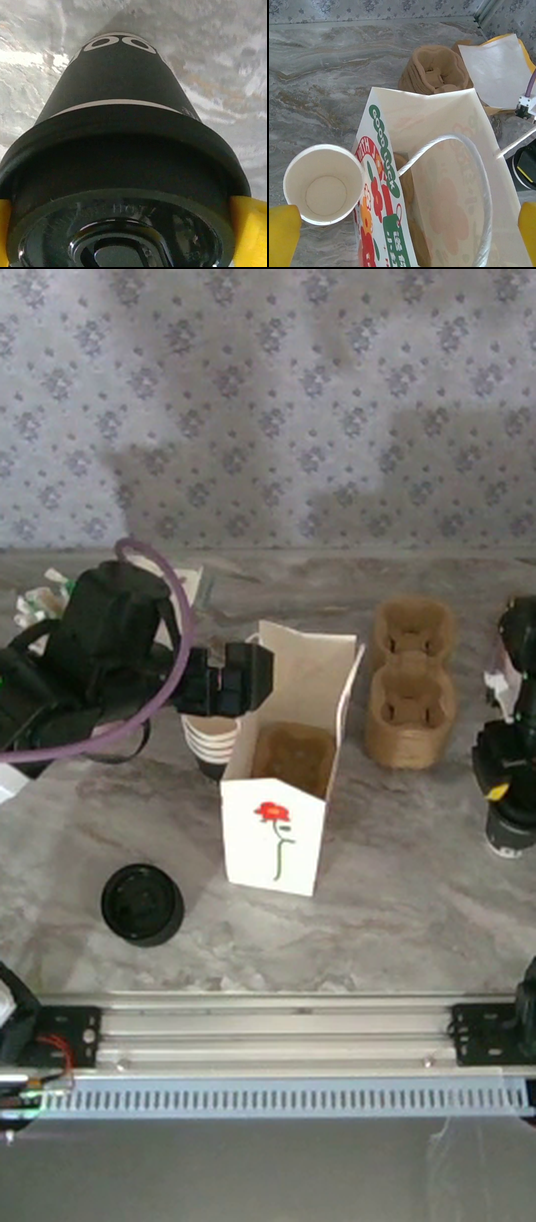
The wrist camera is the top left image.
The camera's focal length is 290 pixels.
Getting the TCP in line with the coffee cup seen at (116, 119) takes 0 cm to the left and 4 cm up.
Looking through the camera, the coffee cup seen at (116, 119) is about 8 cm away.
